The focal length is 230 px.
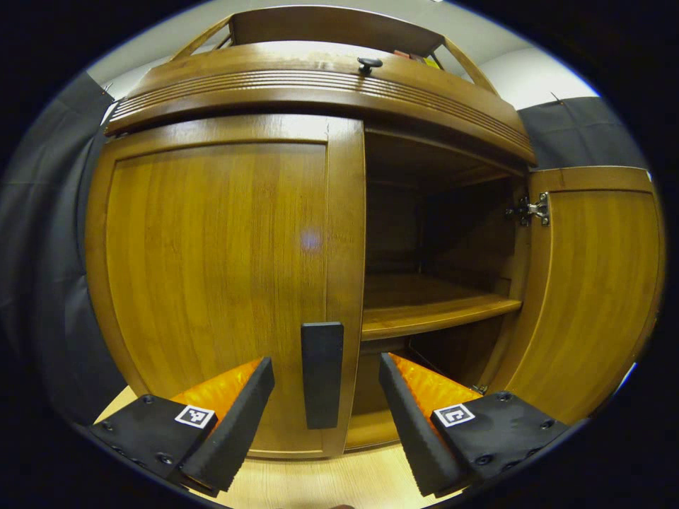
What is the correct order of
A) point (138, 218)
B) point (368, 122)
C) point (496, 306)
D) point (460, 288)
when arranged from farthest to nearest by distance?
point (460, 288) > point (496, 306) > point (368, 122) > point (138, 218)

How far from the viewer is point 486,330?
1.058 feet

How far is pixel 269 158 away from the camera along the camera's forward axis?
159 millimetres

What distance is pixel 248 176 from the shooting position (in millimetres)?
157

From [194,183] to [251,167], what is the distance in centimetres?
4.9

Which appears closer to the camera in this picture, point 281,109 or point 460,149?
point 281,109

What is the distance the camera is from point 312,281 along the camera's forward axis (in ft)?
0.577

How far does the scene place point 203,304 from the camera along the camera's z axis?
156 mm

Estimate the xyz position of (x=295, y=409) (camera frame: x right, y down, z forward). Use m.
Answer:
(-0.043, 0.187, 0.183)

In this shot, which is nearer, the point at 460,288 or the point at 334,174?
the point at 334,174

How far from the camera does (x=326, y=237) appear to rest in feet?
0.577

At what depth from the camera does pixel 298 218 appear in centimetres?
16.9

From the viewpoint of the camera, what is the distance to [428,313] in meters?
0.242

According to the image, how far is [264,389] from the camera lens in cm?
11.3

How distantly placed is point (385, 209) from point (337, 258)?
39.9 cm

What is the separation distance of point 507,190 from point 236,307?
1.353 feet

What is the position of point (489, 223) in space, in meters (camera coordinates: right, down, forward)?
(0.267, -0.062, 0.334)

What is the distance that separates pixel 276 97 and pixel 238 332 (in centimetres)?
23.5

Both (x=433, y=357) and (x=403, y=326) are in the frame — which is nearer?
(x=403, y=326)

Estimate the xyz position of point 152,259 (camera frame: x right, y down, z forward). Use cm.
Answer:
(-15.5, 0.5, 14.1)

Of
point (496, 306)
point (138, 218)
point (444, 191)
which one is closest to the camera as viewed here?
point (138, 218)

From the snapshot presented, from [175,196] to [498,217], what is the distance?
437 mm

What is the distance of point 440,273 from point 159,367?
1.781 ft
